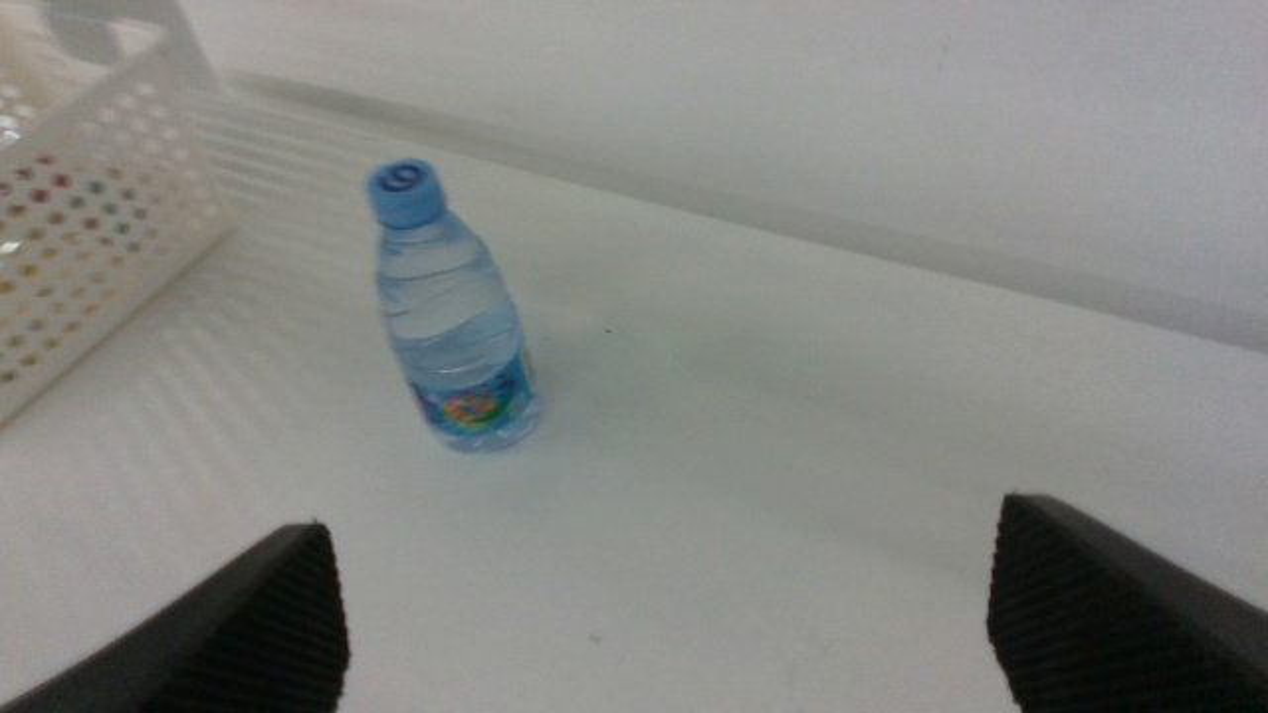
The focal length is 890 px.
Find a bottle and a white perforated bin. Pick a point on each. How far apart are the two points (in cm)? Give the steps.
Bottle: pixel (450, 317), depth ≈ 43.5 cm
White perforated bin: pixel (111, 208), depth ≈ 58.5 cm
Offset in the image plane ≈ 26.0 cm
Depth offset = 58.5 − 43.5 = 15.0 cm
Straight-line distance = √(offset in the image plane² + depth offset²) = √(26.0² + 15.0²) = 30.0 cm
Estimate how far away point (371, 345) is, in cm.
57.1
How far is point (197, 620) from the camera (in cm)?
9.5
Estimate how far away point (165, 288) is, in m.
0.634
